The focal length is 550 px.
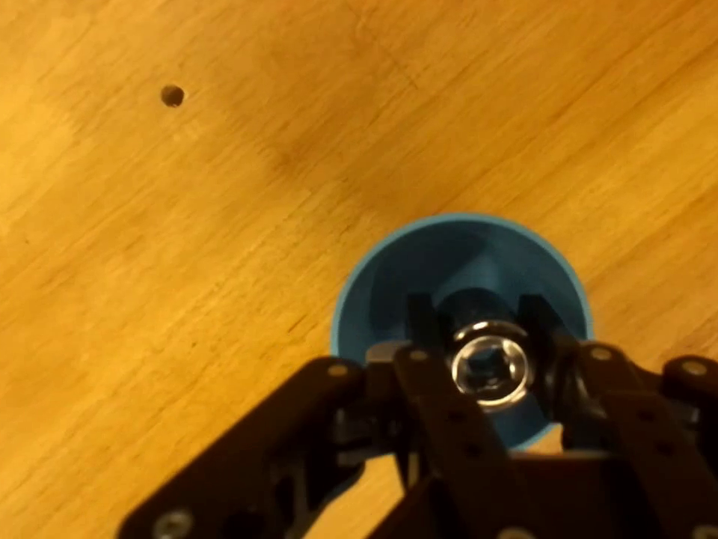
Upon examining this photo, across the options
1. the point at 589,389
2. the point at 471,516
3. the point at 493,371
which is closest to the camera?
the point at 471,516

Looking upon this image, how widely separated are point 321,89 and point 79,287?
139 millimetres

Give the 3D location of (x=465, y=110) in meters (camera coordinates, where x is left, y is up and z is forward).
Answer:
(-0.045, 0.067, 0.231)

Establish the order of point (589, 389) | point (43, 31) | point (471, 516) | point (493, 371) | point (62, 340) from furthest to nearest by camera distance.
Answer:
point (62, 340) → point (43, 31) → point (493, 371) → point (589, 389) → point (471, 516)

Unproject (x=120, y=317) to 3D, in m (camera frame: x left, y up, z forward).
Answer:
(0.108, -0.022, 0.254)

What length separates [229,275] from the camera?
24.8cm

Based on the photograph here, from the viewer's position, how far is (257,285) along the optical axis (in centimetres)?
24.8

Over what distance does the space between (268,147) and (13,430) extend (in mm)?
179

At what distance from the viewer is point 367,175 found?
23.7 cm

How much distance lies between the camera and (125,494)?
26.7cm

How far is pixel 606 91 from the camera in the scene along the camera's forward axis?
0.744 feet

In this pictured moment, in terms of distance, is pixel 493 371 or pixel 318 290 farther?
pixel 318 290

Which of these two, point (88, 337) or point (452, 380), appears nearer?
point (452, 380)

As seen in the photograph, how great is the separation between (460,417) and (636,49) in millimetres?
199

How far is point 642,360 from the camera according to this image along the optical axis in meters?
0.243

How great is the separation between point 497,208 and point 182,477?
18.3cm

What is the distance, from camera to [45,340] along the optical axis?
257mm

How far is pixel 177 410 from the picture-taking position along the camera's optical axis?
0.259 meters

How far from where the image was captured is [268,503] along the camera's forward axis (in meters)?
0.085

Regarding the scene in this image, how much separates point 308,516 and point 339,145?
16.5 cm

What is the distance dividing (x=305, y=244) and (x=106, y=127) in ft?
0.321

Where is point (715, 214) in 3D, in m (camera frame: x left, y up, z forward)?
(-0.155, 0.024, 0.231)
